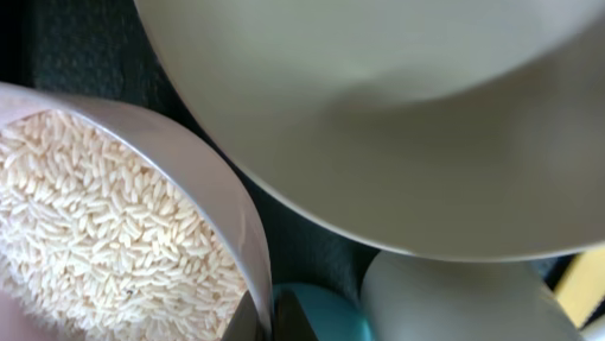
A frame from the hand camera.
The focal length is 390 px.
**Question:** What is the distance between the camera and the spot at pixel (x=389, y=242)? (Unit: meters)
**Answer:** 0.123 m.

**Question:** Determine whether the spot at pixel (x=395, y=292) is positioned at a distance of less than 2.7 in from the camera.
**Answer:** No.

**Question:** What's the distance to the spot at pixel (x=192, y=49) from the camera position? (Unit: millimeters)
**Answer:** 111 mm.

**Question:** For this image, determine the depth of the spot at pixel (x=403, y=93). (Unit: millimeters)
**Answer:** 151 mm.

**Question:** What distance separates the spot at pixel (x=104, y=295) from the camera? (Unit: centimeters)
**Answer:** 13.2 cm.

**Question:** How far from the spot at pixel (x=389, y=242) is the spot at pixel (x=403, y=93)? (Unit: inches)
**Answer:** 2.4 in.

